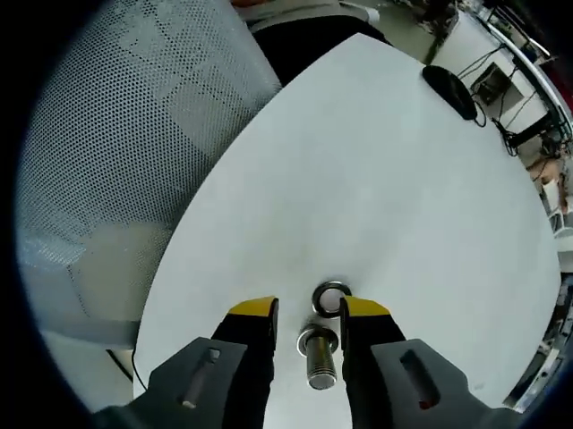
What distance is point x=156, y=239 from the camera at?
Approx. 7.5 inches
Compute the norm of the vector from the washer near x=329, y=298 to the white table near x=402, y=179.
Approx. 5.4 inches
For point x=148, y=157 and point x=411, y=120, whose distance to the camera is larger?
Point x=411, y=120
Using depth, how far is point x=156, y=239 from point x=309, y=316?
Approx. 8.0 inches
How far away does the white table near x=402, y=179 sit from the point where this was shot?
Approx. 6.8 inches
